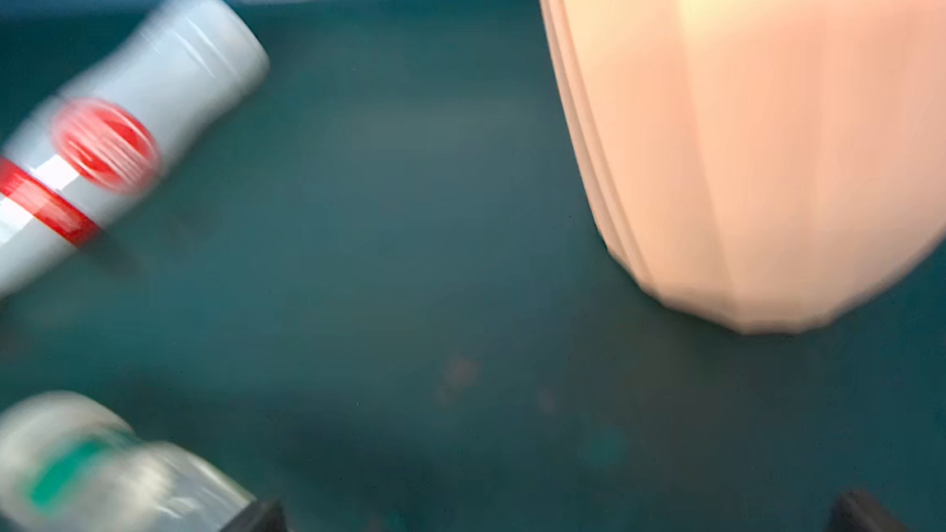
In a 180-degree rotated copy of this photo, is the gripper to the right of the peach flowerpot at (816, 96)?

yes

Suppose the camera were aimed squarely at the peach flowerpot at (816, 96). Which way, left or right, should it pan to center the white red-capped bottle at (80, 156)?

left

